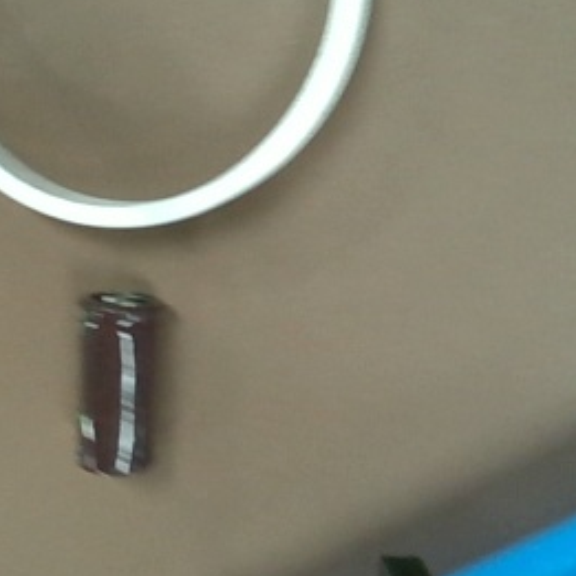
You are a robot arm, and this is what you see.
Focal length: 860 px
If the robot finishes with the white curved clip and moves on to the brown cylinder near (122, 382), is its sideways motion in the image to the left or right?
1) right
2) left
2) left
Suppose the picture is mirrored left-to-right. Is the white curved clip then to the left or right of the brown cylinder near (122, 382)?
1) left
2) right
1) left
